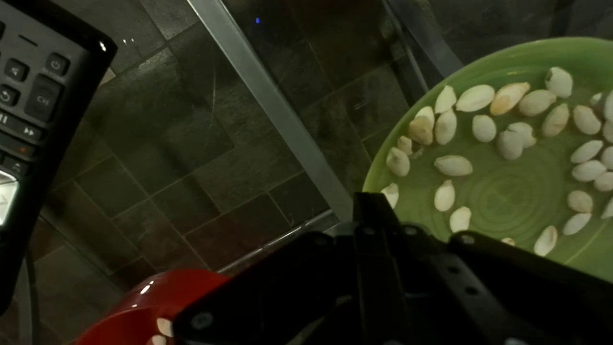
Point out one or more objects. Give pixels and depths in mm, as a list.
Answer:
- yellow plate [513, 197]: 206 mm
- red bowl [168, 293]: 196 mm
- remote [42, 96]: 158 mm

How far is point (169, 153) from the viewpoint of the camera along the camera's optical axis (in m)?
0.970

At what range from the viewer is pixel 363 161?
3.266ft

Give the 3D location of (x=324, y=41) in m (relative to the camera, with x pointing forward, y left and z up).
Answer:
(0.886, -0.041, 0.335)

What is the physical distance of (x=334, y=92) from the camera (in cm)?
93.1

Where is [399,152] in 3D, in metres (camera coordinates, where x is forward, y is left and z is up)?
(0.185, -0.048, 0.012)

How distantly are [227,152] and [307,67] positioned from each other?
317 mm

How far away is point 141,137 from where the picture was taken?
951 millimetres

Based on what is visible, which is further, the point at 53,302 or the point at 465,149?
the point at 53,302

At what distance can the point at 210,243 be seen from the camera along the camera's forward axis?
1083mm

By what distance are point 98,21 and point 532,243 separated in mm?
977

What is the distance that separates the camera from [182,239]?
3.525ft

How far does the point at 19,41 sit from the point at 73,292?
124.1cm

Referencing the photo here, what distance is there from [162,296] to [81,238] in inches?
41.84

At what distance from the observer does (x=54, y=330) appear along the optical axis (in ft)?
3.887

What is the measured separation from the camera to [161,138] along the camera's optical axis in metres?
0.954

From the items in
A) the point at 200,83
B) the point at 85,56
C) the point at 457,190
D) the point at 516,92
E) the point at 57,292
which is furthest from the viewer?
the point at 57,292

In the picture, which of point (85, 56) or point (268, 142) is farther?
point (268, 142)
